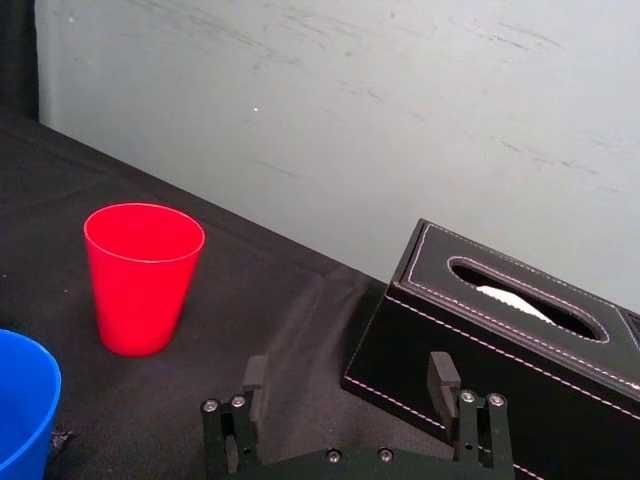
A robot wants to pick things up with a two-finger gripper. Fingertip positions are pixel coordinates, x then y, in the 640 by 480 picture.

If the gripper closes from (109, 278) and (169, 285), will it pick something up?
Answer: No

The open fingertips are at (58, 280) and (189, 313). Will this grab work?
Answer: Yes

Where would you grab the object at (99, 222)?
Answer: [[61, 265], [214, 275]]

